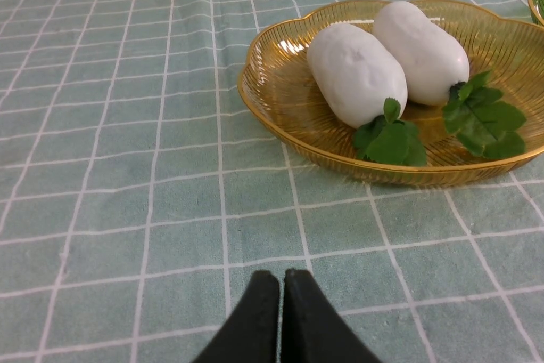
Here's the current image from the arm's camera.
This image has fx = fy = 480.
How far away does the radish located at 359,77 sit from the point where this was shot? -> Estimated at 33.4 centimetres.
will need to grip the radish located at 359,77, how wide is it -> roughly 5.6 centimetres
